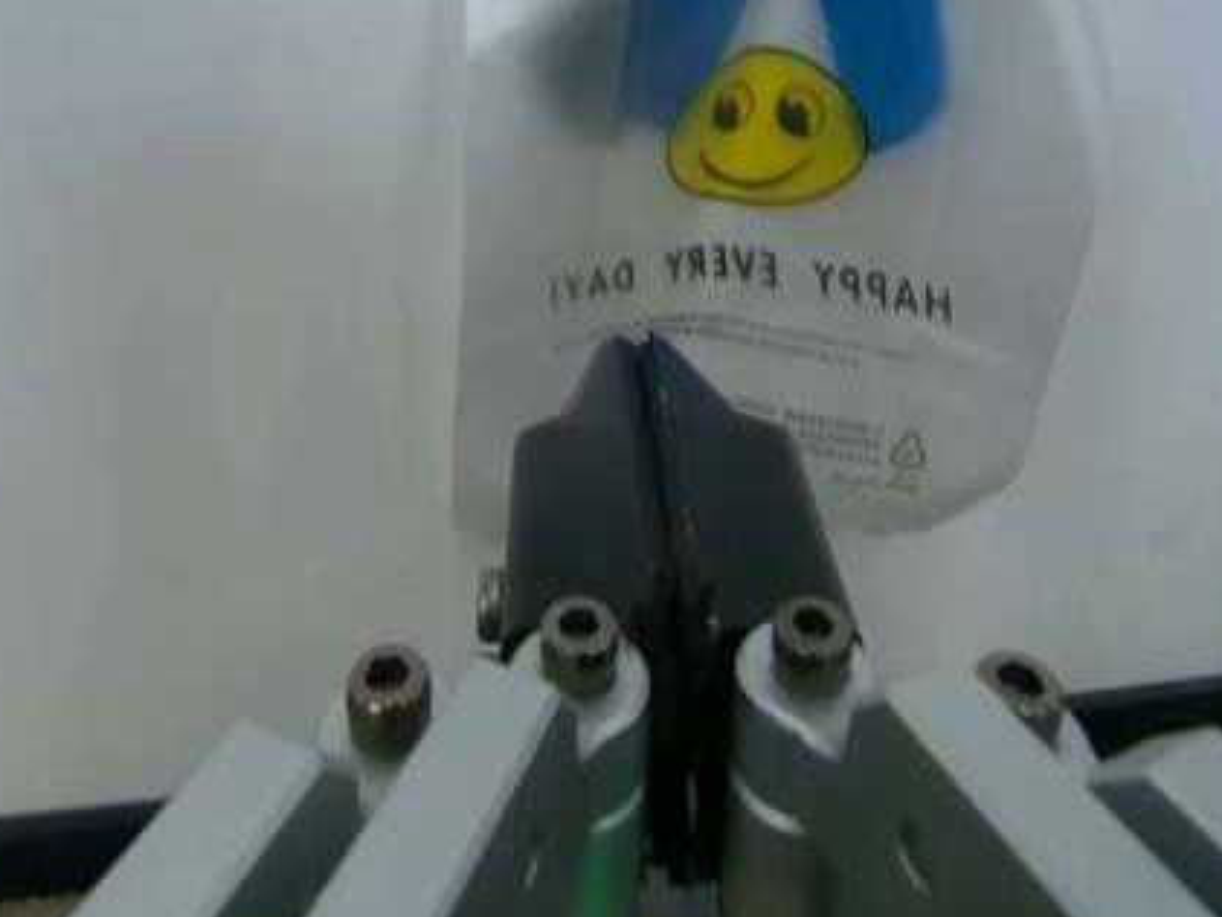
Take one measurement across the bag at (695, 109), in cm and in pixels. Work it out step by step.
True size ≈ 28.8 cm
Opposite edges: (467, 106), (1105, 115)
Size in pixels = sqrt((1105 - 467)^2 + (115 - 106)^2) = 638 px
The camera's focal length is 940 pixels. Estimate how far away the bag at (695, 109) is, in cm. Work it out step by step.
Depth = focal length * true size / size in pixels = 940 * 28.8 / 638 = 42.4 cm
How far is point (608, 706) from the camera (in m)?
0.088
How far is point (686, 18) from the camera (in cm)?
42.6
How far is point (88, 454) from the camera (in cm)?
47.7
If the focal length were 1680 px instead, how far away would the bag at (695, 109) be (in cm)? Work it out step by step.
Depth = focal length * true size / size in pixels = 1680 * 28.8 / 638 = 75.8 cm
